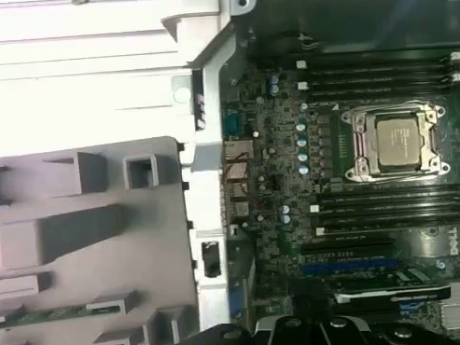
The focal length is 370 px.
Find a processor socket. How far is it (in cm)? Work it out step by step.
Pixel: (393, 135)
Endpoints: (391, 105), (398, 180)
Apparent span = √((398 - 391)² + (180 - 105)²) = 75 px
Real span ≈ 7.2 cm
Distance from the camera = focal length · real span / apparent span = 370 · 7.2 / 75 = 35.5 cm
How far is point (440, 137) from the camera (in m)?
0.361
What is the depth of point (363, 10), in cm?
26.5
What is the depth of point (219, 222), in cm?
20.5
